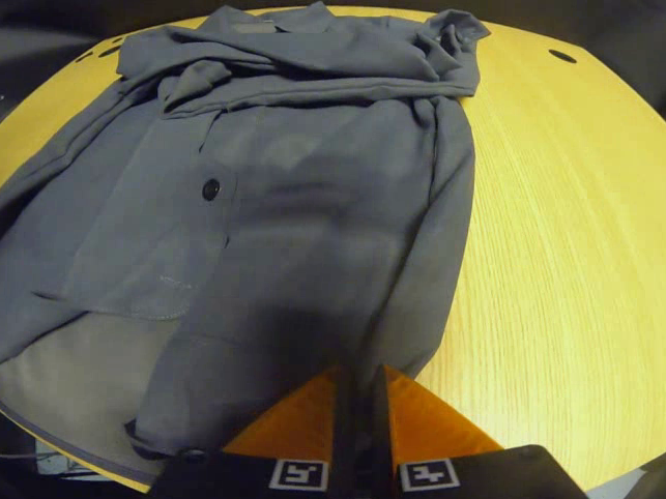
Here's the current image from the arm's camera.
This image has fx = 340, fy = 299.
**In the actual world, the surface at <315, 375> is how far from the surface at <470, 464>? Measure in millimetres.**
91

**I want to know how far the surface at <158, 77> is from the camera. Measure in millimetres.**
253

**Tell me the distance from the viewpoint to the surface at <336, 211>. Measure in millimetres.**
191

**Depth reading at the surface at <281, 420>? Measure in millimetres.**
101

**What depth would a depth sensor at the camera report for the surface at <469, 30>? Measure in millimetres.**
261

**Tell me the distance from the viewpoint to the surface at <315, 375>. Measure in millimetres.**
144

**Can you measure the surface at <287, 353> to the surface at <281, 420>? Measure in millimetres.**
50

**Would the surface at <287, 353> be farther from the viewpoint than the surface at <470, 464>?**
Yep

